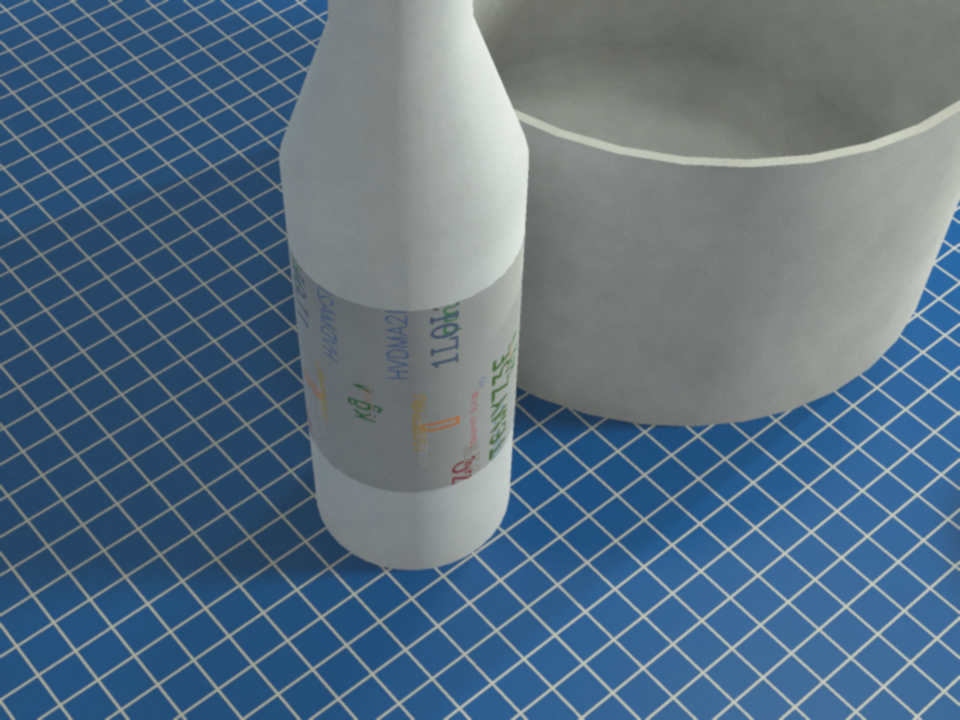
viewer distance to the point at (190, 573) = 44.5 centimetres
depth of the point at (290, 132) = 35.2 centimetres
farther one between the point at (924, 71) and the point at (469, 622) = the point at (924, 71)
the point at (944, 467) depth value = 47.6 centimetres
the point at (325, 432) depth = 41.3 centimetres
